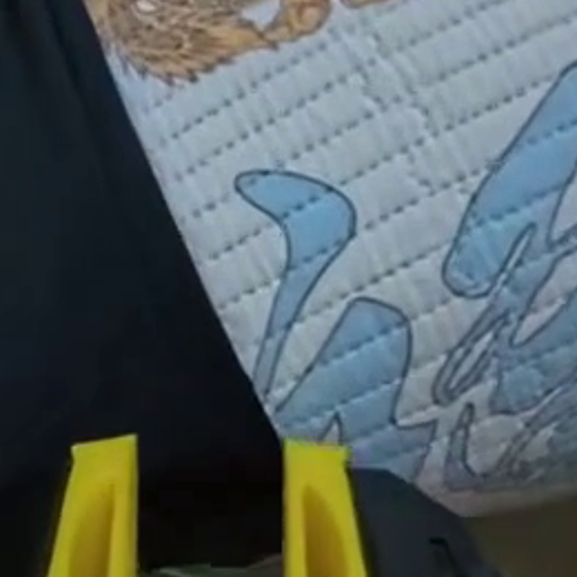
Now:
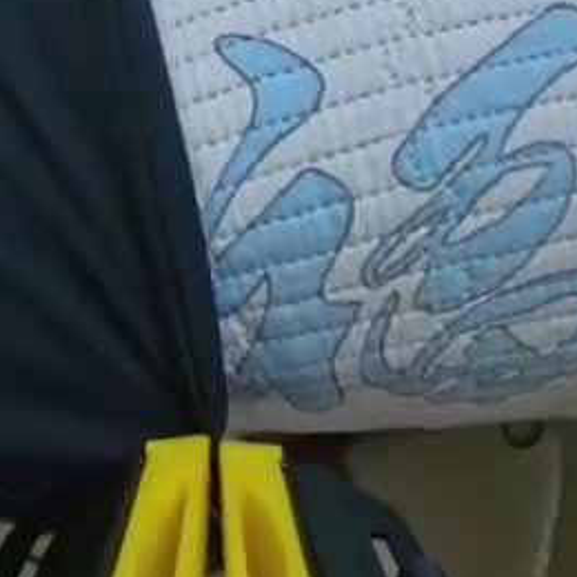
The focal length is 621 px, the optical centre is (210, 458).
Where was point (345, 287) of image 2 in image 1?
[417, 409]
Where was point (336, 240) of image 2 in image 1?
[400, 366]
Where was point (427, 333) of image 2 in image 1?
[508, 435]
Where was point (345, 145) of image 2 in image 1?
[389, 267]
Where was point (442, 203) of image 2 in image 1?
[501, 305]
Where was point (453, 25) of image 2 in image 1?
[472, 114]
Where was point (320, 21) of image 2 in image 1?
[336, 139]
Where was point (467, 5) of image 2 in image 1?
[481, 88]
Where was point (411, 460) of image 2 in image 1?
[503, 516]
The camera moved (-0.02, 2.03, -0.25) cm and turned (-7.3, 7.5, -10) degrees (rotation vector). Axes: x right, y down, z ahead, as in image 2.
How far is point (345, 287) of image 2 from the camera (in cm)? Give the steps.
In image 1: (417, 409)
Lens distortion: too large to triangulate
Depth ≈ 15.5 cm
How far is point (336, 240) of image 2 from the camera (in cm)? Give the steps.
In image 1: (400, 366)
Lens distortion: too large to triangulate
Depth ≈ 14.7 cm
